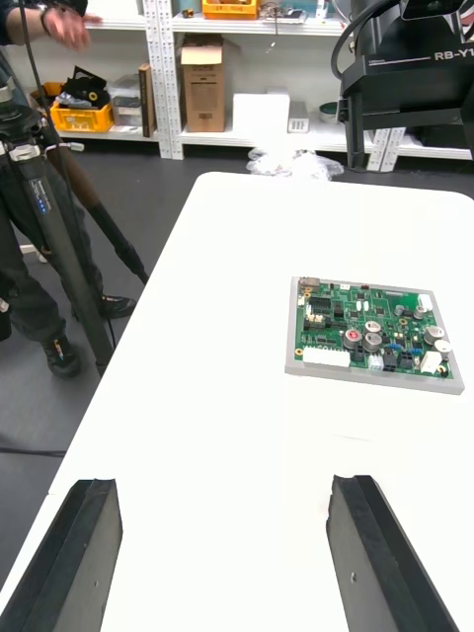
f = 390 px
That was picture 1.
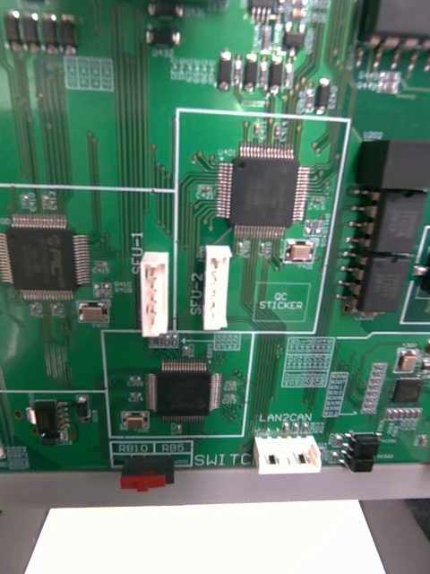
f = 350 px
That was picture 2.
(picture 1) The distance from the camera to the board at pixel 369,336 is 0.464 meters.
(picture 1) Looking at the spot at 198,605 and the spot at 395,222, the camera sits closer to the spot at 198,605.
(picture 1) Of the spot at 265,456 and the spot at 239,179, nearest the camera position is the spot at 265,456.
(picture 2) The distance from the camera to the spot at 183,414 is 0.066 meters.
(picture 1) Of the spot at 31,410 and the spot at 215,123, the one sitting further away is the spot at 215,123.
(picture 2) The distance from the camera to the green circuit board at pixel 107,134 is 0.049 meters.
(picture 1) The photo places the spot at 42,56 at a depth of 2.621 meters.
